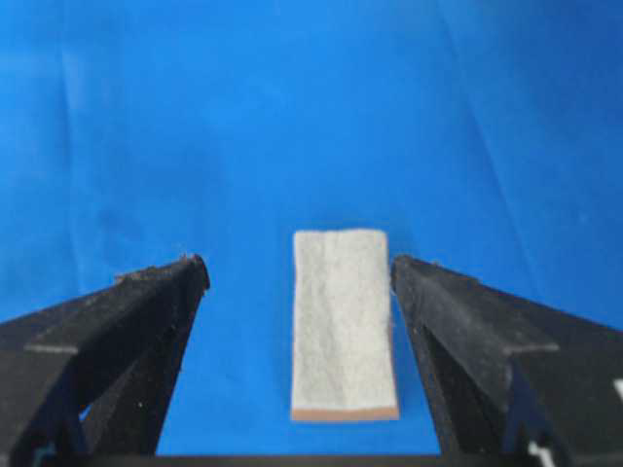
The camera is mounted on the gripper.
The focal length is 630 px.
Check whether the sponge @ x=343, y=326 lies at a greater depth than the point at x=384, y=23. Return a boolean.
False
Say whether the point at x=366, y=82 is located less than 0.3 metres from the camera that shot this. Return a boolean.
False
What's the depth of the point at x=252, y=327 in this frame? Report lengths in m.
0.377 metres.
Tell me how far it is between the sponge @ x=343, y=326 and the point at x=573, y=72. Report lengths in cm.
25.4 centimetres.
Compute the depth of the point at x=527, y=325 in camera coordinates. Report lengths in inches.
3.6 inches.
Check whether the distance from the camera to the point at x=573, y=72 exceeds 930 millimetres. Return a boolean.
False
